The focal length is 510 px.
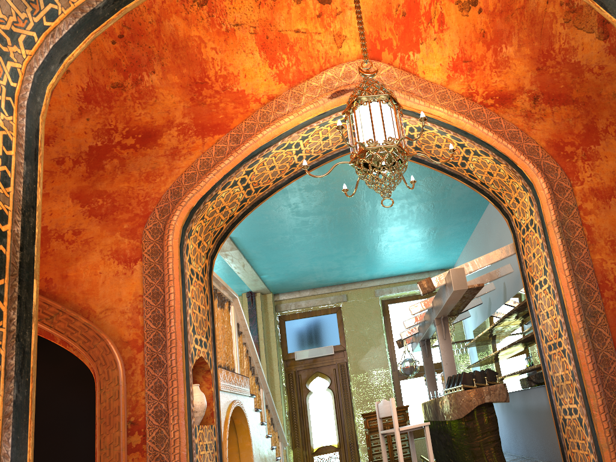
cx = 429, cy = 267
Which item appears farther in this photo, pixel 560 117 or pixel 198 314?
pixel 560 117

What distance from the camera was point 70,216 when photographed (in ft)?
15.4

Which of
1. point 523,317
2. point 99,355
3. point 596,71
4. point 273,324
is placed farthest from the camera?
point 273,324

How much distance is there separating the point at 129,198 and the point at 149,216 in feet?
0.89

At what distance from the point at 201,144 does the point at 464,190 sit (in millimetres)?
4441

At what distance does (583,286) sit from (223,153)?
12.5 ft

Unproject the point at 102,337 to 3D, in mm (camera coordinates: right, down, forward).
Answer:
(-2821, 603, 4410)

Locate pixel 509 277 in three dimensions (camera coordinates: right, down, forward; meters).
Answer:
(1.32, 0.16, 8.63)

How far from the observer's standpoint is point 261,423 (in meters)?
7.49

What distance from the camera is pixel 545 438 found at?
7.90 meters

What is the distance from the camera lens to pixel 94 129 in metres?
4.96

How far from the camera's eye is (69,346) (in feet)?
14.4

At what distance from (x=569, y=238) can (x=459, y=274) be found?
133 cm

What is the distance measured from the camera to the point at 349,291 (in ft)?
41.7

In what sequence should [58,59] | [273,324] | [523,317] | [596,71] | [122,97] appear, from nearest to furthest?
[58,59]
[122,97]
[596,71]
[523,317]
[273,324]

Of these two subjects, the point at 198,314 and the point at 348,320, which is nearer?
the point at 198,314

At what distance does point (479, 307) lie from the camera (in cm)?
1093

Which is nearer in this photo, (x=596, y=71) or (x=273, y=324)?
(x=596, y=71)

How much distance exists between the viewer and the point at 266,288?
1168cm

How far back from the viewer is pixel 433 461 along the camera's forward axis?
21.0 feet

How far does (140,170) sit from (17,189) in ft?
8.57

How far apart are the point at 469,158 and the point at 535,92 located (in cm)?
100

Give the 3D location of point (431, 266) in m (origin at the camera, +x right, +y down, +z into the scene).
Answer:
(0.00, -0.04, 12.62)
